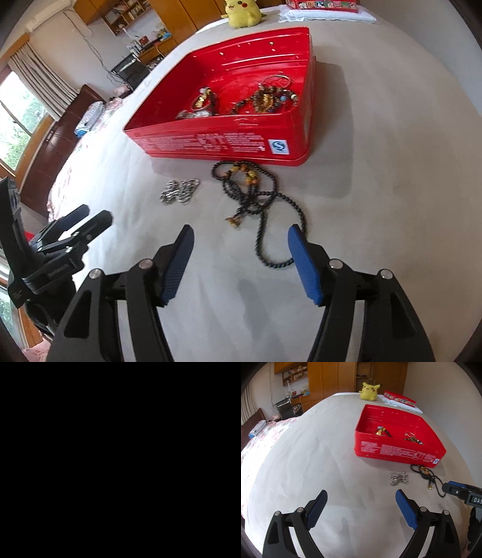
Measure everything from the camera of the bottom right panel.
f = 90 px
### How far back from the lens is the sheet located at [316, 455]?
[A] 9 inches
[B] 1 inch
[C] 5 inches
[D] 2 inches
A

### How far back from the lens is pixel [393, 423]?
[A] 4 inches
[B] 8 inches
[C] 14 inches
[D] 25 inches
C

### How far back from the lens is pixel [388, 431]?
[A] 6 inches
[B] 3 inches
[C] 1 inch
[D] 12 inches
D

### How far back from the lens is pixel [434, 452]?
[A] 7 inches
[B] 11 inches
A

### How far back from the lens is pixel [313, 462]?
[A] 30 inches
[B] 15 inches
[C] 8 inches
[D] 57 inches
C

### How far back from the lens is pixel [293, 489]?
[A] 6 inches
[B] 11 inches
A

